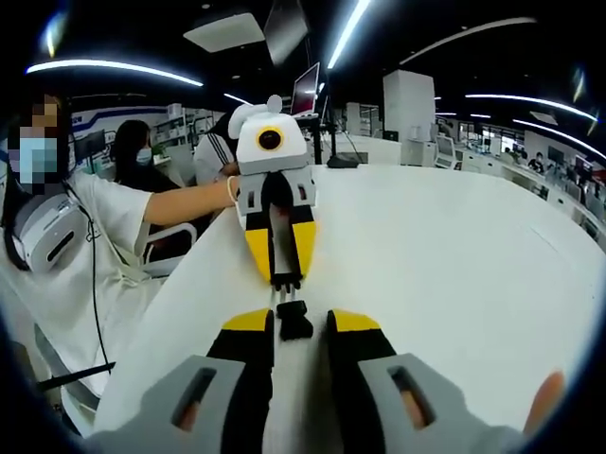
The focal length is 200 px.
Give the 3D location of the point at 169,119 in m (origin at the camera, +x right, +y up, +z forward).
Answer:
(-3.835, 3.089, 4.239)

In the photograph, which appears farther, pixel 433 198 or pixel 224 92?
pixel 224 92

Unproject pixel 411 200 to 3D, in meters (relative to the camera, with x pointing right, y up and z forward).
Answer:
(0.206, 0.049, 0.335)

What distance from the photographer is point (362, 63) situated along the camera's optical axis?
3540mm

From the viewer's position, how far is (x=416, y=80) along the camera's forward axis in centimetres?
323.4

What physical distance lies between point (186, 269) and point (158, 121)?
629.2 centimetres

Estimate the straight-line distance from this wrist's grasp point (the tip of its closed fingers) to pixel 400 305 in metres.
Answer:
0.065

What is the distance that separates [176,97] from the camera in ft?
12.581

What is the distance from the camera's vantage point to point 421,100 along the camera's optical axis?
341.8cm

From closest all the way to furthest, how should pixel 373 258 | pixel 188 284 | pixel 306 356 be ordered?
1. pixel 306 356
2. pixel 188 284
3. pixel 373 258

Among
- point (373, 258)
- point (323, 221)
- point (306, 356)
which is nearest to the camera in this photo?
point (306, 356)

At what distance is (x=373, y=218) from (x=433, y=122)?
5140mm

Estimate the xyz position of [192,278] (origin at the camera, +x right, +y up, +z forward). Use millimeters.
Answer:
(-107, -52, 170)

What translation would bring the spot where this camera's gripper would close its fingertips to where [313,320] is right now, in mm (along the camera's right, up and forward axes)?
(-3, -11, 2)

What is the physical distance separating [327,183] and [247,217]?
0.287 metres

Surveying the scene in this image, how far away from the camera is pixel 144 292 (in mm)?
332

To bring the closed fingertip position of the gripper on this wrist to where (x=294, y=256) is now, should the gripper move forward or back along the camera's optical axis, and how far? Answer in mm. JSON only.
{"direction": "forward", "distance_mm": 58}

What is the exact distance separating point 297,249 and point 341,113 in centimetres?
591.9

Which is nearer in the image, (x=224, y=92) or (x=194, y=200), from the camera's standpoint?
(x=194, y=200)

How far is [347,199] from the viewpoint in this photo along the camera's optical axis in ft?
1.131

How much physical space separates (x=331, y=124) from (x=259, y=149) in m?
1.532

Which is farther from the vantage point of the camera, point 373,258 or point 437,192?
point 437,192

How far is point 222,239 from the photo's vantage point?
0.771 feet

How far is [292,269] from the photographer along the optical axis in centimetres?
18.0

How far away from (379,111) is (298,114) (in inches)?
207.24

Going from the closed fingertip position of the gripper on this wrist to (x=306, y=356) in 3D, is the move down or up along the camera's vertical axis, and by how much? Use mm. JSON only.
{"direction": "down", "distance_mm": 25}

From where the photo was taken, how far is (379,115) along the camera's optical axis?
476.2cm
